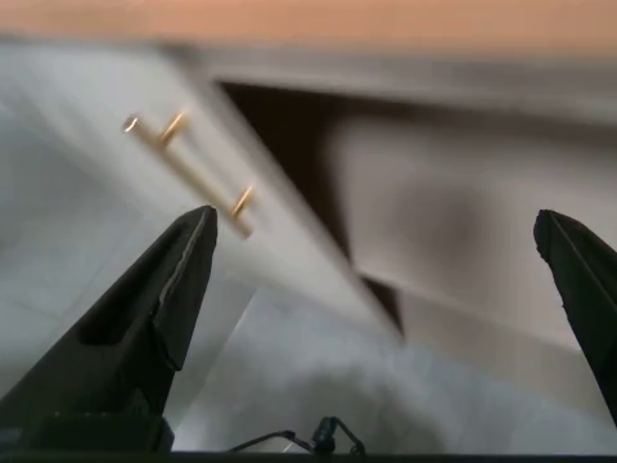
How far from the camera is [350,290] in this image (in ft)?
1.74

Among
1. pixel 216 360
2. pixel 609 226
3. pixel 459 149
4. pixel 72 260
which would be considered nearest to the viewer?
pixel 609 226

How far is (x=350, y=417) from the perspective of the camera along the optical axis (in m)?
0.82

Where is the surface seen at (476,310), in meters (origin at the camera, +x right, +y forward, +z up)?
(0.168, 0.407, -0.079)

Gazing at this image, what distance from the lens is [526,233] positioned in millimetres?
423

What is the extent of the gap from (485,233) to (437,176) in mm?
99

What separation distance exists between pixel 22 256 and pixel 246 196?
461 mm

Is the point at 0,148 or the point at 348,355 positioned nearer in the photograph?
the point at 0,148

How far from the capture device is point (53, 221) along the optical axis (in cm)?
66.9

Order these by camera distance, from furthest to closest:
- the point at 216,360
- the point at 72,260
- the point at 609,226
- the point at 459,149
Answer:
the point at 216,360 → the point at 72,260 → the point at 459,149 → the point at 609,226

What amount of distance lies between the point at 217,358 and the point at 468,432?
577mm

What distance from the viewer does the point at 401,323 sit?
2.364ft

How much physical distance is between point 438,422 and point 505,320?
17.39 inches

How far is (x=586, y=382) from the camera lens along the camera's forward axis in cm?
55.9

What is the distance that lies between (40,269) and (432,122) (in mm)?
623

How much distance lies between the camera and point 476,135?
0.51 metres

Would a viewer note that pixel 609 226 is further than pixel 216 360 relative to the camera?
No

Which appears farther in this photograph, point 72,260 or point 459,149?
point 72,260

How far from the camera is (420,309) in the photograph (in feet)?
2.35

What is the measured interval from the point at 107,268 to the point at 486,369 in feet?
2.14

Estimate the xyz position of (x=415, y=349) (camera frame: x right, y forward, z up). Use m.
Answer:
(0.215, 0.825, -0.236)

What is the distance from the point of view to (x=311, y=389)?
2.891 feet

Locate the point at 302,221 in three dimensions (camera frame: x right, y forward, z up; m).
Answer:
(-0.005, 0.410, 0.010)
